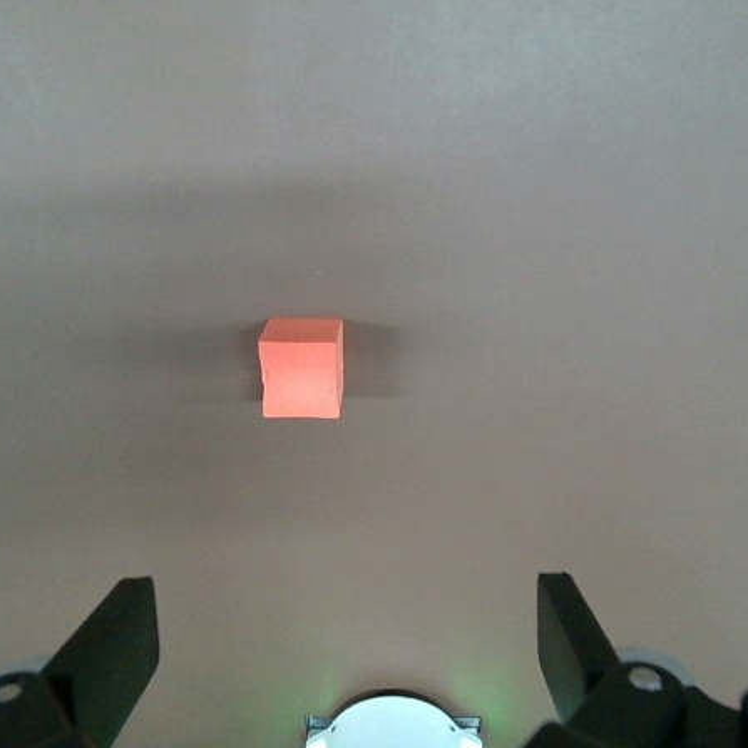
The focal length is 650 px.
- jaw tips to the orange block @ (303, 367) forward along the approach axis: 0.323 meters.
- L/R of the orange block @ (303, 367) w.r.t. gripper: Left.
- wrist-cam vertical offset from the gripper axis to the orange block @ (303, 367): Up 0.009 meters.
